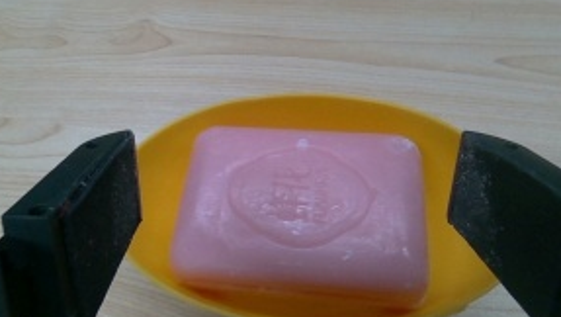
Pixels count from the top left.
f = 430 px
Need the camera-distance difference: the yellow-orange dish at x=169, y=163 minus the spot at x=124, y=198.
[A] 8.4 cm
[B] 5.6 cm
[C] 3.8 cm
[D] 2.5 cm
Answer:
B
Which object lies further away from the lens, the spot at x=497, y=32 or the spot at x=399, y=222?
[A] the spot at x=497, y=32
[B] the spot at x=399, y=222
Answer:
A
What's the camera's distance to the pink soap bar at x=305, y=212?
[A] 27.2 cm
[B] 120.4 cm
[C] 57.3 cm
[D] 12.9 cm
Answer:
D
Work out how far the spot at x=499, y=206 is from the camera's viewpoint.
[A] 8.7 cm
[B] 5.9 cm
Answer:
A
I want to know how far the spot at x=345, y=163 is from the camera.
[A] 13.6 cm
[B] 7.6 cm
Answer:
A
Measure how far the spot at x=399, y=222 and the pink soap bar at x=305, y=212 are from each other.
[A] 10.3 cm
[B] 5.3 cm
[C] 2.8 cm
[D] 1.4 cm
Answer:
C
How far is the spot at x=215, y=8 from where the picture was taken?
[A] 61.8 cm
[B] 98.0 cm
[C] 38.9 cm
[D] 24.6 cm
Answer:
D
dist the spot at x=497, y=32 to the yellow-orange dish at x=169, y=163?
[A] 17.9 cm
[B] 37.9 cm
Answer:
A
